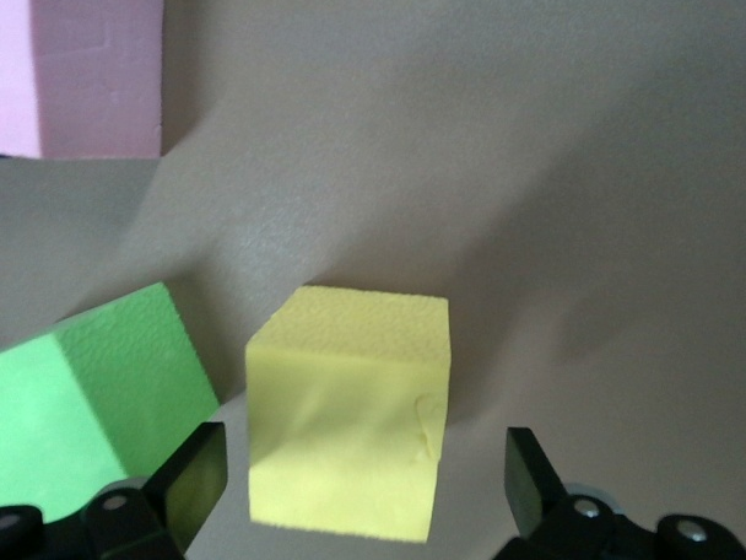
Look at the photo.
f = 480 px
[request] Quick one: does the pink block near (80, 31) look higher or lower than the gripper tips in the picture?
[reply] The pink block near (80, 31) is higher in the picture.
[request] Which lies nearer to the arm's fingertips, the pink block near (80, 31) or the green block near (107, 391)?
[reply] Go with the green block.
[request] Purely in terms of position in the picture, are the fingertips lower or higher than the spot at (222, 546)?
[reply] The fingertips are higher in the picture.
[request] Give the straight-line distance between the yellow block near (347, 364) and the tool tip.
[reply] roughly 1.8 in
